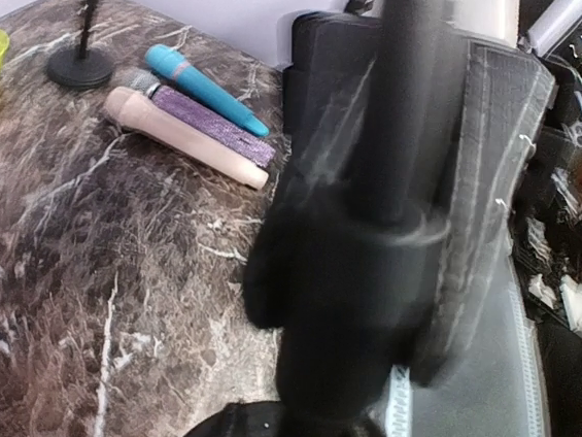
Distance of pixel 93,173 from the lens? Tell me briefly.
Answer:
35.8 centimeters, roughly.
Which one is less deep in the scene, pixel 367,378 or pixel 25,303? Tell me briefly.
Answer:
Looks like pixel 367,378.
Camera-to-pixel 499,381 range? Answer in a sentence.
Answer:
It's 48.5 centimeters away.
is pixel 319,423 closer than 10 centimeters to the camera
Reply YES or NO.
Answer:
YES
